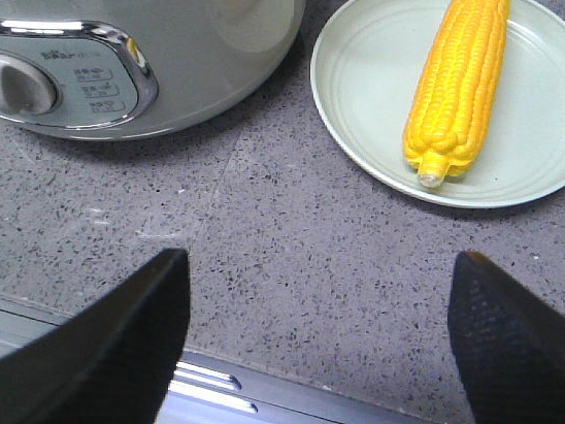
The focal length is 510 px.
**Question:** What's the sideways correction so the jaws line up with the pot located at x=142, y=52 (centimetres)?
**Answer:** 9.1 left

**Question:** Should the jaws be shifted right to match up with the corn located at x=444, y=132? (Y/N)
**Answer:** Y

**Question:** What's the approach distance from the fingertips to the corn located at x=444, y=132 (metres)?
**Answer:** 0.179

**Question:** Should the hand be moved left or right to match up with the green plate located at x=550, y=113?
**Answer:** right

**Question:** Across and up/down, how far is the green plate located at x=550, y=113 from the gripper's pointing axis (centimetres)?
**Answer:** 15.6 right and 2.6 down

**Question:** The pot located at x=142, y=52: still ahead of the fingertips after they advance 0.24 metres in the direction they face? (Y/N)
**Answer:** N

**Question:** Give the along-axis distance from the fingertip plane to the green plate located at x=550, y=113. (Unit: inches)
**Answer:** 9.4

